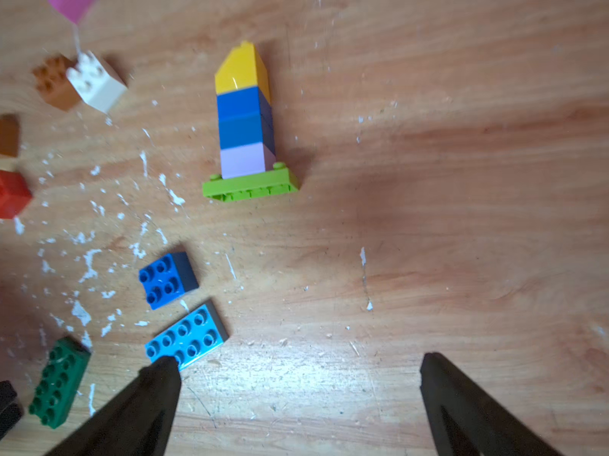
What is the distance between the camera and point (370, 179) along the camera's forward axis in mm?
192

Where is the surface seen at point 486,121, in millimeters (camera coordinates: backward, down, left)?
(-181, -70, -128)

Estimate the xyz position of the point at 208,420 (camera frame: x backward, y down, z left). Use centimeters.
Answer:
(-20.6, 14.3, 7.7)

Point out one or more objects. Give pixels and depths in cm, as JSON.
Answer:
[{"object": "small blue square brick", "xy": [167, 281], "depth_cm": 19.3}, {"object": "lime green base plate", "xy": [250, 186], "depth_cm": 17.4}, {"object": "assembled column", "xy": [244, 118], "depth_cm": 17.8}, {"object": "light blue flat studded plate", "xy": [186, 339], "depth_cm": 20.1}]

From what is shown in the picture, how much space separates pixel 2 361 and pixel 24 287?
0.07 m

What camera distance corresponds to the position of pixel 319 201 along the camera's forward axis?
198 mm

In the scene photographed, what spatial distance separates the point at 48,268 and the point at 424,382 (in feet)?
1.05

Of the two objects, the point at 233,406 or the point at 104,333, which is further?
the point at 104,333

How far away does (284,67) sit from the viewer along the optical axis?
20.7 cm

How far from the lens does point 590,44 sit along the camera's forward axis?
0.17 meters

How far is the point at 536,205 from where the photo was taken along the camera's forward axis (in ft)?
0.57

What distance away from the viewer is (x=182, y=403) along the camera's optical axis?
8.29 inches

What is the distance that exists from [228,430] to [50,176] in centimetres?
27.3

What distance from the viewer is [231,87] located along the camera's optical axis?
181 millimetres

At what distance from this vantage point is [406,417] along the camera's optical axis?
0.598 ft

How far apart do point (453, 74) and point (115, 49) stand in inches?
11.65

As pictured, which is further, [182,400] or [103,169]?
[103,169]

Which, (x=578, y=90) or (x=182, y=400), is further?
(x=182, y=400)
